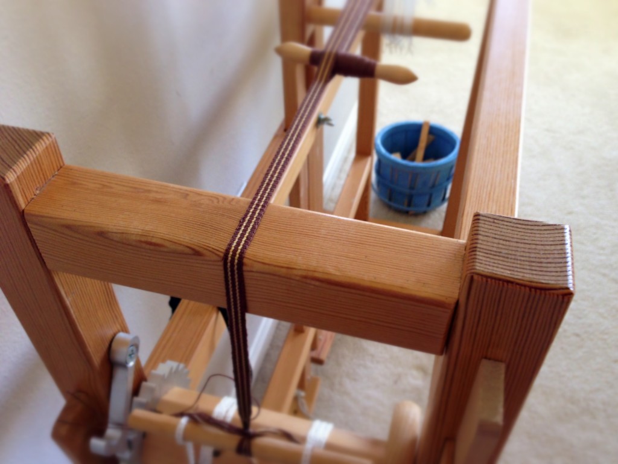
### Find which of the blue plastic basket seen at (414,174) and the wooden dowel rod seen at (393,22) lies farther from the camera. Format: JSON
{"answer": "blue plastic basket"}

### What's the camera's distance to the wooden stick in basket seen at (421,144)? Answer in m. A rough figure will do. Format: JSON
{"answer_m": 1.50}

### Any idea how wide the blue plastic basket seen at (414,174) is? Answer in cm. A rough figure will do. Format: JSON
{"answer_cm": 16}

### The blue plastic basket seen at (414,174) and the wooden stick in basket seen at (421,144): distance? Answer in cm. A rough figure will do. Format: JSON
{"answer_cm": 18}

